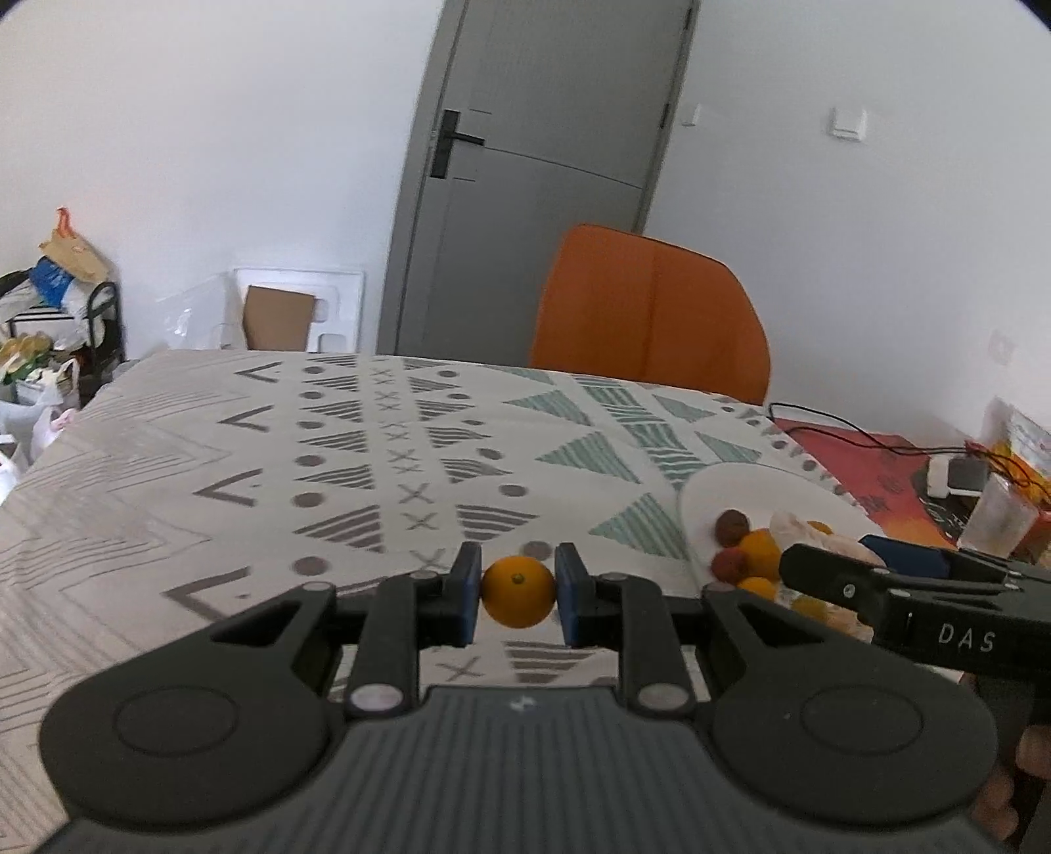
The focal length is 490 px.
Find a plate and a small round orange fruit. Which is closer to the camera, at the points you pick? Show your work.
Plate: at (757, 491), depth ≈ 34.4 cm
Small round orange fruit: at (516, 585), depth ≈ 12.5 cm
Compare the depths: 12.5 < 34.4
Closer: small round orange fruit
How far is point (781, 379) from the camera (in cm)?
110.8
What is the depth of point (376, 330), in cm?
163.2
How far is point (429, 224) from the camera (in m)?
1.495
